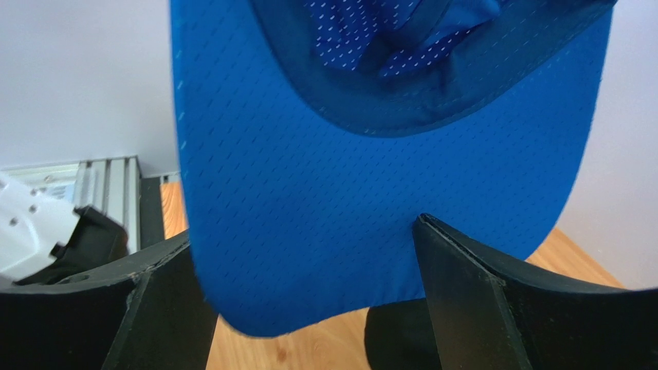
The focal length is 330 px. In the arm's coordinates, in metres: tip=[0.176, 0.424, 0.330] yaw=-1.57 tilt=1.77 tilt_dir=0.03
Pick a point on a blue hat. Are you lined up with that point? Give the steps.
Blue hat: pixel (462, 90)
Where the gripper would land if lowered straight down: (323, 221)
Offset right in the image ≈ 0.047 m
Offset up in the image ≈ 0.019 m
Image right, in the arm's axes = (cos(yaw), sin(yaw)) = (cos(-1.57), sin(-1.57)) = (0.001, -1.000)
Image up, in the arm's axes = (-sin(yaw), cos(yaw)) = (1.000, 0.001)
Move = offset right × image right + offset up × image up = 0.047 × (0.001, -1.000) + 0.019 × (1.000, 0.001) = (0.019, -0.047) m
Target = tip + move = (0.176, 0.424) + (0.019, -0.047) = (0.195, 0.377) m
Distance to move = √(0.019² + (-0.047)²) = 0.051 m
Lined up (within 0.02 m)? 0.051 ≥ 0.02, so no
